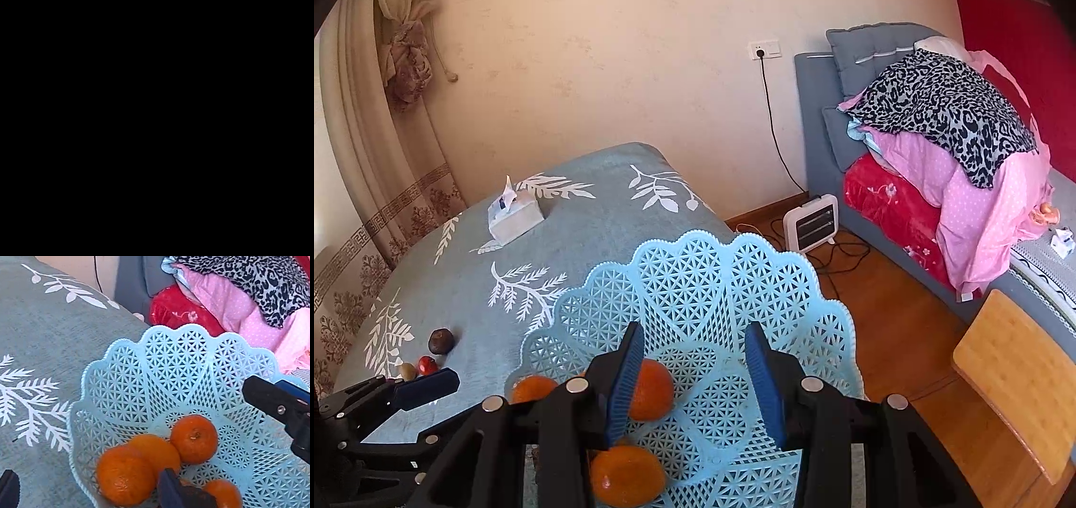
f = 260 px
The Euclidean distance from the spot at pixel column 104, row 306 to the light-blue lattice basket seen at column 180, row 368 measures 6.6 inches.
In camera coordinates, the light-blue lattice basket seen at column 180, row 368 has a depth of 10.3 inches.
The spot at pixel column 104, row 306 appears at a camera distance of 14.2 inches.
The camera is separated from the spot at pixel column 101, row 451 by 7.0 inches.
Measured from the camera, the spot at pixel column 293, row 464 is 7.9 inches away.
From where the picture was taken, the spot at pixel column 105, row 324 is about 12.9 inches away.
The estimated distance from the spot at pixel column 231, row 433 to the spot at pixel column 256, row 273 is 43.4 inches.
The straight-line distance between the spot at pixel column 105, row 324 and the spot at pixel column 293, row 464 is 10.6 inches.
